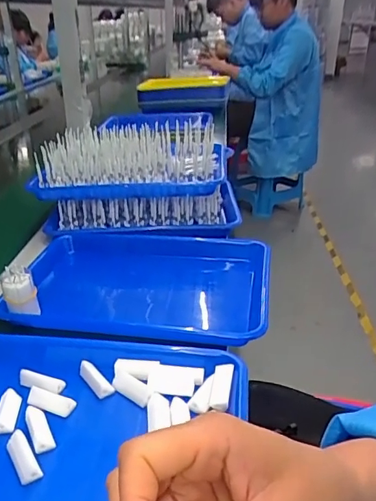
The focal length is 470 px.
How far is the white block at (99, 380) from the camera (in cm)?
47.4
